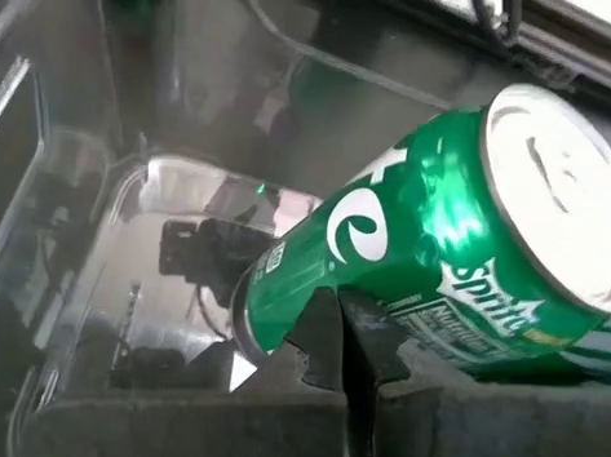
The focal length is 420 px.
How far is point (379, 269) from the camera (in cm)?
9.9
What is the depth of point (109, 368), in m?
0.165
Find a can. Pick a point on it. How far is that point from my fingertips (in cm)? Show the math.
Where the fingertips would meet: pixel (330, 304), depth ≈ 10.9 cm
Can: pixel (485, 231), depth ≈ 8.1 cm
Forward = object depth - fingertip depth = 8.1 - 10.9 = -2.8 cm
Right of the fingertips ≈ 2.7 cm
Down from the fingertips ≈ -1.9 cm
Total distance = √(forward² + right² + down²) = √((-2.8)² + 2.7² + (-1.9)²) = 4.3 cm
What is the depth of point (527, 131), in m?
0.093
